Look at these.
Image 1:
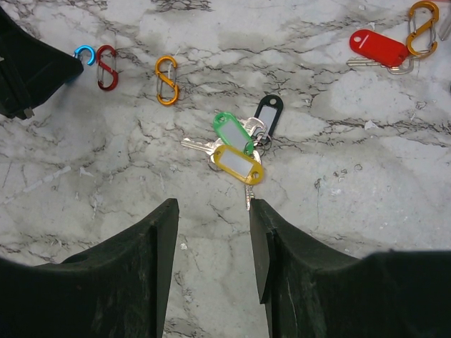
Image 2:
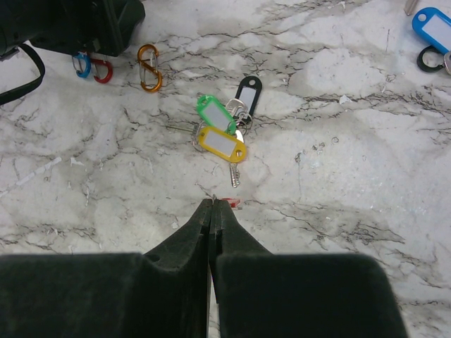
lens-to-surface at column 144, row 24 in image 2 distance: 0.291 m.
